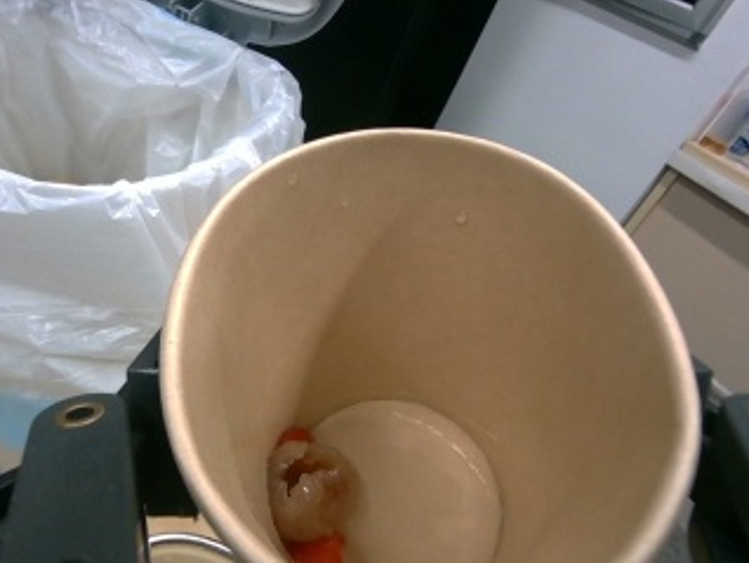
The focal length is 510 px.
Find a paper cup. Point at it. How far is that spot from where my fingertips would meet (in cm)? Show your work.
Where the fingertips would meet: pixel (389, 319), depth ~ 11.2 cm
Paper cup: pixel (429, 352), depth ~ 15.0 cm
Ahead = object depth - fingertip depth = 15.0 - 11.2 = 3.8 cm
Right of the fingertips ~ 1.5 cm
Down from the fingertips ~ 1.2 cm
Straight-line distance = sqrt(ahead**2 + right**2 + down**2) = sqrt(3.8**2 + 1.5**2 + 1.2**2) = 4.3 cm
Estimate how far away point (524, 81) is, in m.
1.482
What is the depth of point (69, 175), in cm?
34.5
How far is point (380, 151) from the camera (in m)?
0.099
